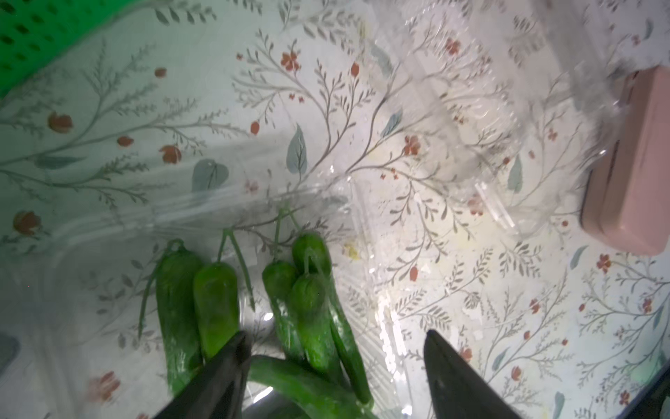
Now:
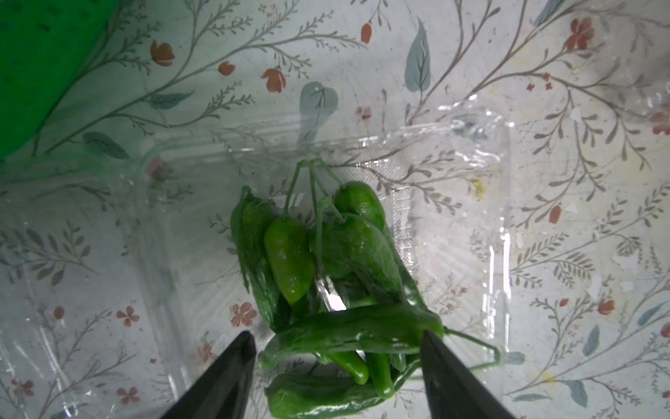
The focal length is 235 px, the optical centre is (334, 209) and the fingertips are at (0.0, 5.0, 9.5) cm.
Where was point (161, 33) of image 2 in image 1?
[63, 107]
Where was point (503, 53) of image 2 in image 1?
[361, 152]
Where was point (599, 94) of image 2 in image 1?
[431, 185]
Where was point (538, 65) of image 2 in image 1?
[386, 162]
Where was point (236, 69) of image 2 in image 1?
[135, 142]
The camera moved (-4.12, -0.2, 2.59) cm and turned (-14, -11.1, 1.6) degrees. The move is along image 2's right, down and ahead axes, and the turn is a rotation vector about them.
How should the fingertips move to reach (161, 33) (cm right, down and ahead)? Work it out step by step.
Match in image 1: (63, 107)
Lens distortion: small
With the camera's turn undone = (63, 107) rotated by (14, 11.1, -1.6) degrees = (122, 64)
Parallax in x = 122 − 161 = -39 px
Pixels from centre = 122 − 334 = -212 px
Depth = (focal length × move right − pixels from centre × move ahead) ÷ parallax = (235 × (-4.12) − (-212) × 2.59) ÷ (-39) = (-968.2 − (-549.08)) ÷ (-39) = -419.12 ÷ (-39) = 10.7 cm
Right of the camera ≈ -7.9 cm
Down from the camera ≈ -7.5 cm
From the fingertips = (right, down, depth) − fingertips = (-7.9, -7.5, 10.7) − (0.0, 5.0, 9.5) = (-7.9, -12.5, 1.2) cm
Between the fingers? no
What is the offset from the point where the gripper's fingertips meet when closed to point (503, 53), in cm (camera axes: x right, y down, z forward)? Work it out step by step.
Match in image 1: (361, 152)
Lens distortion: small
With the camera's turn undone = (361, 152) rotated by (14, 11.1, -1.6) degrees = (412, 80)
Parallax in x = 412 − 503 = -91 px
Pixels from centre = 412 − 334 = 78 px
Depth = (focal length × move right − pixels from centre × move ahead) ÷ parallax = (235 × (-4.12) − 78 × 2.59) ÷ (-91) = (-968.2 − 202.02) ÷ (-91) = -1170.22 ÷ (-91) = 12.9 cm
Right of the camera ≈ 9.3 cm
Down from the camera ≈ -8.0 cm
From the fingertips = (right, down, depth) − fingertips = (9.3, -8.0, 12.9) − (0.0, 5.0, 9.5) = (9.3, -13.0, 3.4) cm
Between the fingers? no
